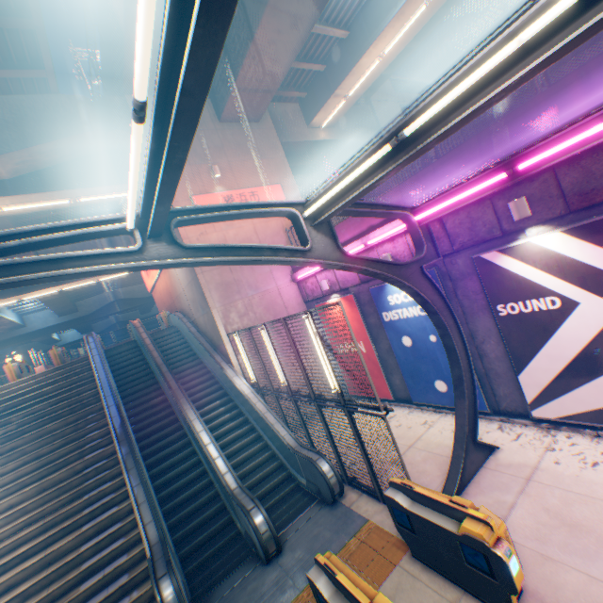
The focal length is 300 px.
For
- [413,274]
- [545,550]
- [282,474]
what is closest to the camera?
[545,550]

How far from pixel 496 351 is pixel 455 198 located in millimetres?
4231

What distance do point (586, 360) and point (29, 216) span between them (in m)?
25.5

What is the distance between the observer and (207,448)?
28.9 ft

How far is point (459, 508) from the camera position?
454cm

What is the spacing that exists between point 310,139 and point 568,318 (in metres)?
15.1

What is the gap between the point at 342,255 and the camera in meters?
6.01

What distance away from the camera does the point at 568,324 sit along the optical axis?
637cm

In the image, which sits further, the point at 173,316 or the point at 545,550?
the point at 173,316

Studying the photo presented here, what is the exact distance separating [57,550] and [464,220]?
1274cm

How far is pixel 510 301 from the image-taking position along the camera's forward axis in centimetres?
712

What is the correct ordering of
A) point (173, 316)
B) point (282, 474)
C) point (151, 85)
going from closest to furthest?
1. point (282, 474)
2. point (151, 85)
3. point (173, 316)

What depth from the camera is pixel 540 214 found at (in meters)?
6.23

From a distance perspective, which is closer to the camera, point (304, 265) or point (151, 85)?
point (304, 265)

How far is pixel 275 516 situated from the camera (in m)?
8.02

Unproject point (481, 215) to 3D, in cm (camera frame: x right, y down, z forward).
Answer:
(424, -203, 709)

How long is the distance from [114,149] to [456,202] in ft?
44.9

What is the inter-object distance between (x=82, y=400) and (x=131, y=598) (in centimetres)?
719

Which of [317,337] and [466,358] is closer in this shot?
[317,337]

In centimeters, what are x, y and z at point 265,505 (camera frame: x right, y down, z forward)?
(-101, 568, 839)

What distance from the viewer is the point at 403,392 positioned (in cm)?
1109

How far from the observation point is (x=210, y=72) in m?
1.88

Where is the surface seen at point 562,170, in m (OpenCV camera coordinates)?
(4.98, -2.50, 5.74)
